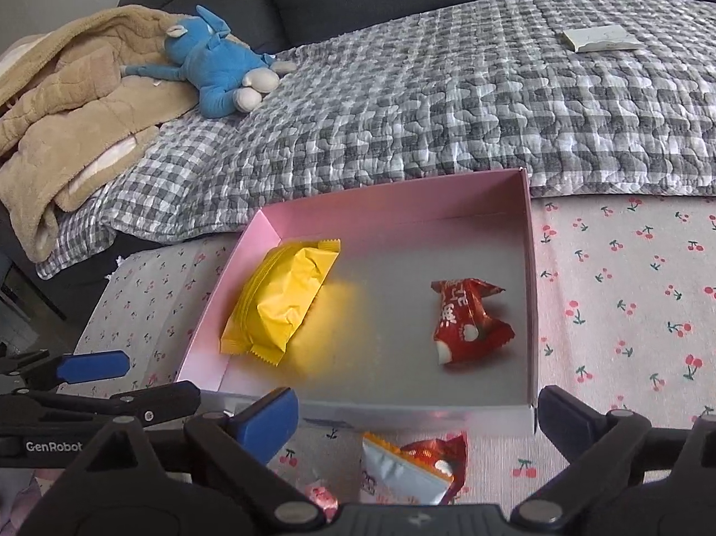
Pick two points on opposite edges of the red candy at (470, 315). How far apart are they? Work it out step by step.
Actual size: about 5.1 cm
Endpoints: (466, 279), (477, 359)
Size in pixels = sqrt((477 - 466)^2 + (359 - 279)^2) = 81 px
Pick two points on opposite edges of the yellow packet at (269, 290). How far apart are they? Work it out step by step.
Actual size: about 5.3 cm
Endpoints: (248, 279), (307, 311)
Size in pixels = sqrt((307 - 248)^2 + (311 - 279)^2) = 67 px
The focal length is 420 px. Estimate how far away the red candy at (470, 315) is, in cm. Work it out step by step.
Depth = focal length * actual size / size in pixels = 420 * 5.1 / 81 = 26.4 cm
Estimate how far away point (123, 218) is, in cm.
48.9
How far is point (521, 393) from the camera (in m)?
0.247
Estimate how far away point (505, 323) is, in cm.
25.7
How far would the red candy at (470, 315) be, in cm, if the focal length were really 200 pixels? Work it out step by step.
Depth = focal length * actual size / size in pixels = 200 * 5.1 / 81 = 12.6 cm
